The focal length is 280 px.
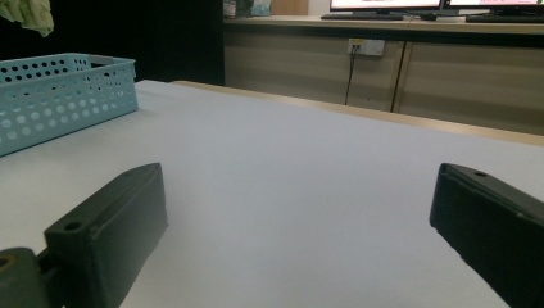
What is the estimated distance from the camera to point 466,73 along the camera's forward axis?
1.233m

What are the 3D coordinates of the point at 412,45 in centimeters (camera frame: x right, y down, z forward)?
(65.2, -49.8, 128.2)

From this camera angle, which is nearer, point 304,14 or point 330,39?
point 330,39

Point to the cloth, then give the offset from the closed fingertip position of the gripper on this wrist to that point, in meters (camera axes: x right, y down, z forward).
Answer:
(25,14), offset (-0.318, -0.180, 0.236)

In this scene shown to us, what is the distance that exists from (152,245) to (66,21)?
1062mm

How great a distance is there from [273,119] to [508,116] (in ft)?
4.313

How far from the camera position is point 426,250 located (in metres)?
0.206

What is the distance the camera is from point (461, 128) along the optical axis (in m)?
0.445

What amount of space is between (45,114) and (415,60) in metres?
1.409

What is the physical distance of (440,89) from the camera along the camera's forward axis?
1.310m

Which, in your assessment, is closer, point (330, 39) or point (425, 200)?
point (425, 200)

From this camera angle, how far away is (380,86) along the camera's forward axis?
4.665ft

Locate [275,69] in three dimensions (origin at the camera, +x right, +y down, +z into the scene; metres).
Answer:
(0.021, -0.488, 1.635)

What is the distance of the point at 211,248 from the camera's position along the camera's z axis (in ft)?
0.701

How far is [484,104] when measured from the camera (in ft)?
4.106

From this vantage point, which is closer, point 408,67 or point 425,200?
point 425,200

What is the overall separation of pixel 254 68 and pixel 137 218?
171.1 centimetres

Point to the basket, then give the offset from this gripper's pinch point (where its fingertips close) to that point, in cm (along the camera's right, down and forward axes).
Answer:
[63,96], offset (-29.3, -8.4, 26.6)

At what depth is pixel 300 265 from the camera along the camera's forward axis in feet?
0.651
